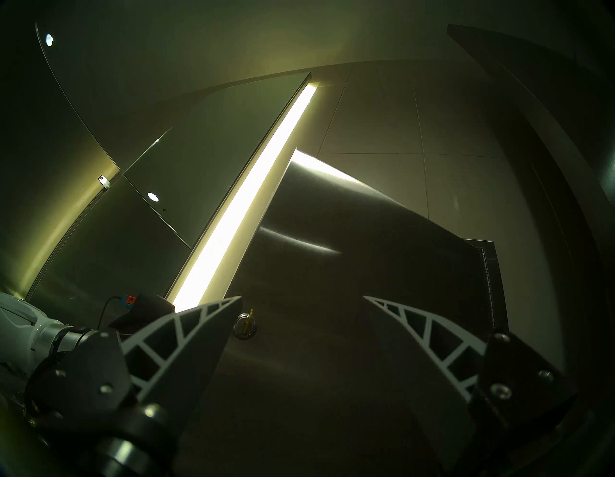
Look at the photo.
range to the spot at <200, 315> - 3.8 inches.
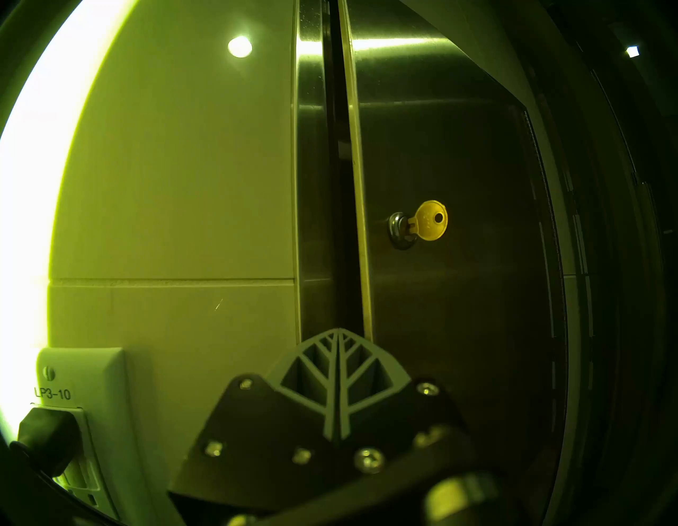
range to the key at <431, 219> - 5.1 inches.
